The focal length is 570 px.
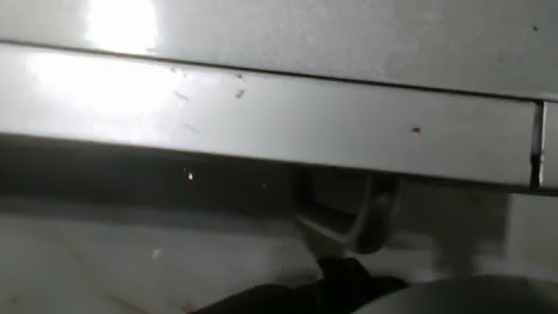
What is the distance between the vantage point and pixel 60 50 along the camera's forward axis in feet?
0.465

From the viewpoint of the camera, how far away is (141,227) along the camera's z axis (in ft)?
1.321

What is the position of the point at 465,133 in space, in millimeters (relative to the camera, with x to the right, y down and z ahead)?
(50, -6, 156)

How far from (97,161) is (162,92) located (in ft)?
0.900

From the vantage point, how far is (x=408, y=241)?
1.408ft

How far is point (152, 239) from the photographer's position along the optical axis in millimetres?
404

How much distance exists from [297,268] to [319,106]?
284mm

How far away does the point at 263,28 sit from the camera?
0.148m

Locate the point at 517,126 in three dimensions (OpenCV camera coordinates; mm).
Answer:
(64, -8, 158)

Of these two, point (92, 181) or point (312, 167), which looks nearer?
point (312, 167)

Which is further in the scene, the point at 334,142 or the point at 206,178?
the point at 206,178

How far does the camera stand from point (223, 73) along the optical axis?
0.481 feet

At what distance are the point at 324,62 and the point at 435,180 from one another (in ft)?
0.150

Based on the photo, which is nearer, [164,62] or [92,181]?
[164,62]

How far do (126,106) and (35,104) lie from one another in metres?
0.023

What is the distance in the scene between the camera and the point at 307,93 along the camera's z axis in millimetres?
150

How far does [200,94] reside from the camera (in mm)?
146

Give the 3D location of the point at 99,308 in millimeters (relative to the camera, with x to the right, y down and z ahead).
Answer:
(-127, 107, 398)

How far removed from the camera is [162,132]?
14.5cm

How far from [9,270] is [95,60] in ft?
0.995
